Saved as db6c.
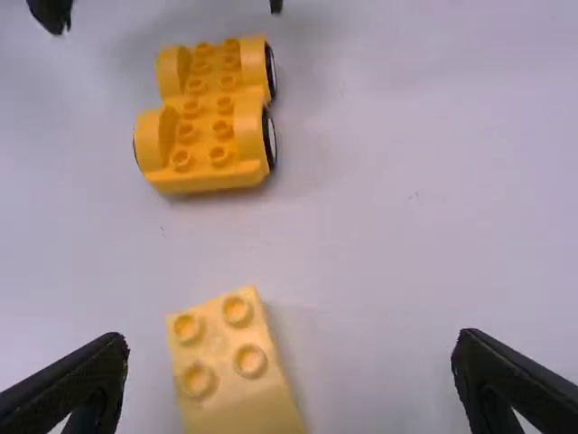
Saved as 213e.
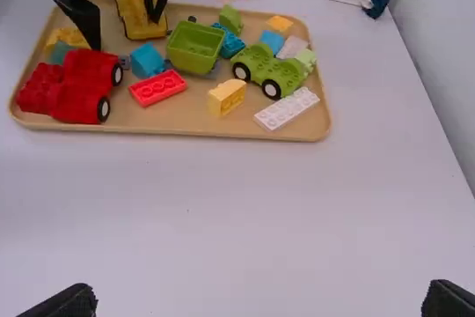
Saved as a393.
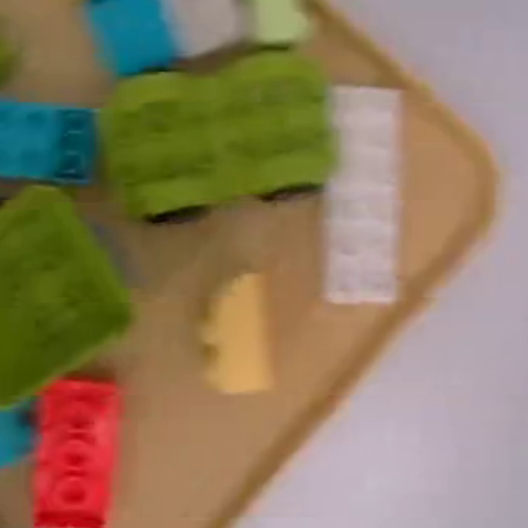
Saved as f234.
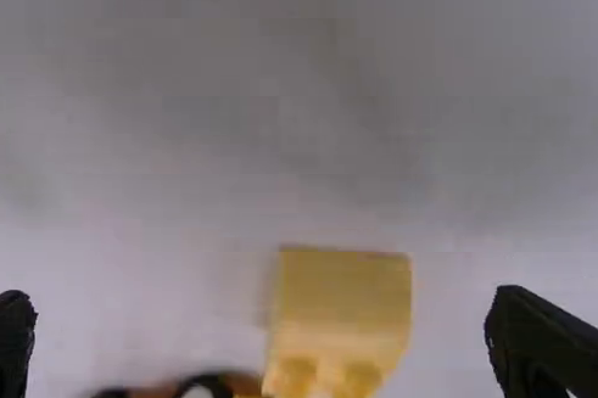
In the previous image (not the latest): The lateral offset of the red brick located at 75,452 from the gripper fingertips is 7.6cm to the left.
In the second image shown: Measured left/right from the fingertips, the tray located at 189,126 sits 8.7cm to the left.
